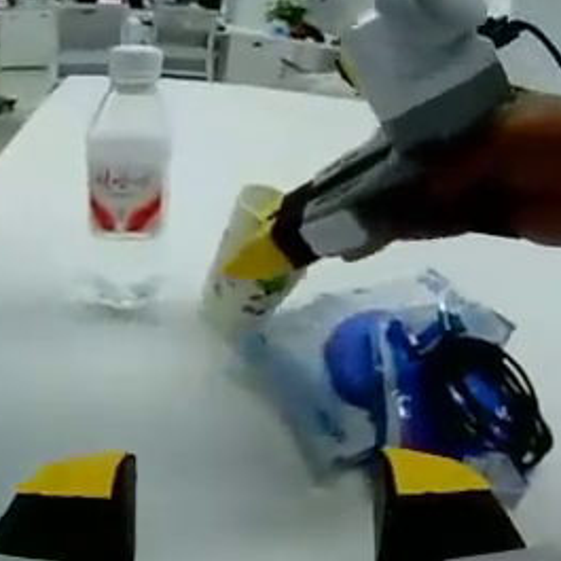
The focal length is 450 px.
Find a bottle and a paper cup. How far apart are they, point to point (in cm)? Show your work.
Bottle: at (128, 134), depth ≈ 25.0 cm
Paper cup: at (236, 305), depth ≈ 28.7 cm
Gap across the image ≈ 12.1 cm
Depth gap = 28.7 - 25.0 = 3.7 cm
Straight-line distance = √(gap across the image² + depth gap²) = √(12.1² + 3.7²) = 12.7 cm
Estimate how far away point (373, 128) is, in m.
0.938
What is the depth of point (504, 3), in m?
2.726
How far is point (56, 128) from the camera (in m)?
0.632
